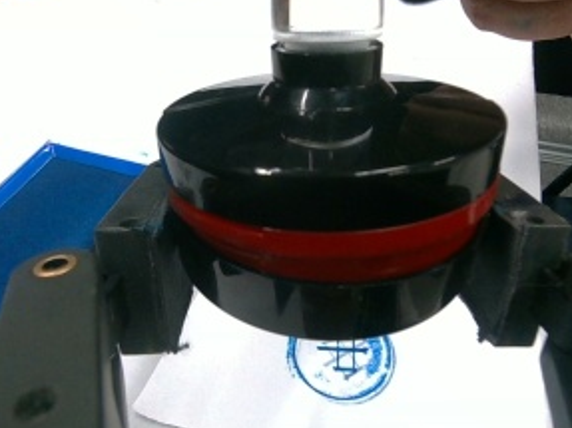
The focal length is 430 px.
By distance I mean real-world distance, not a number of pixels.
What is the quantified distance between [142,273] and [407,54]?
1.019 ft

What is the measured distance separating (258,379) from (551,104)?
4.406ft

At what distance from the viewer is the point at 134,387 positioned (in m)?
0.172

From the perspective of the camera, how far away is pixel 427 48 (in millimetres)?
334

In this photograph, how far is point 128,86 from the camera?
31.8 centimetres

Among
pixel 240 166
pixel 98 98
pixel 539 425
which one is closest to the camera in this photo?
pixel 240 166

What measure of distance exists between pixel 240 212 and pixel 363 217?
0.020m

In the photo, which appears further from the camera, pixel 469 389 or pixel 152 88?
pixel 152 88

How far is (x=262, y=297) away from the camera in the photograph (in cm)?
7.3

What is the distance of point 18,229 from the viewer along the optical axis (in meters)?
0.211

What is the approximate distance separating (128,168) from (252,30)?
193 millimetres

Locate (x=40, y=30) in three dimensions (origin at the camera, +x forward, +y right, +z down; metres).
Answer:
(0.386, -0.218, -0.163)

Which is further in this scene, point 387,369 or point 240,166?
point 387,369

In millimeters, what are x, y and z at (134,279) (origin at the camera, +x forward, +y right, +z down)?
(75, -26, 11)

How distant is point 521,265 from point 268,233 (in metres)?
0.044

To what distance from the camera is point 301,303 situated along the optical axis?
7.1 centimetres

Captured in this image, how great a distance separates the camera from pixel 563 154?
1073 mm

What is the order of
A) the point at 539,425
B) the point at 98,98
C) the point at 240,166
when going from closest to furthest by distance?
the point at 240,166 < the point at 539,425 < the point at 98,98

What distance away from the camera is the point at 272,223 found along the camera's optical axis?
69 mm

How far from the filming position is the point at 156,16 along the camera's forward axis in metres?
0.394

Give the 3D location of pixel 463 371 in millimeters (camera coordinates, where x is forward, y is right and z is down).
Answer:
(168, 70, 62)

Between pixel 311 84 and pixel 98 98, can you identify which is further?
pixel 98 98
